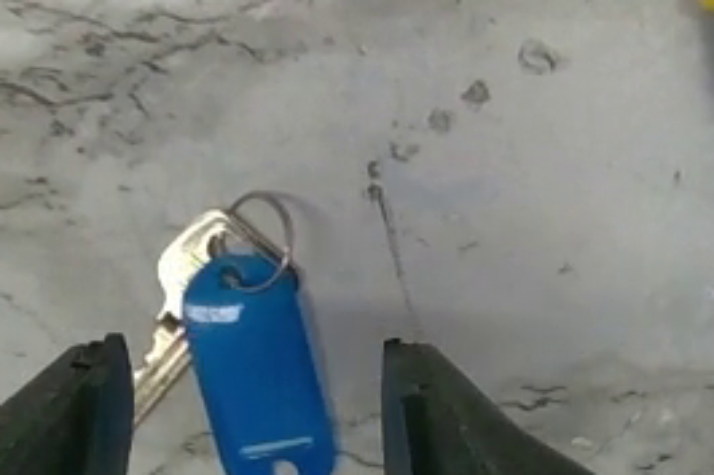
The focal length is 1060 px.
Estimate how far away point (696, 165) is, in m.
0.175
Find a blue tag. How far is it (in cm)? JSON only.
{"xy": [250, 347], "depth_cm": 18.9}
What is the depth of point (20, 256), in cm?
20.3
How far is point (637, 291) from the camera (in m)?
0.181
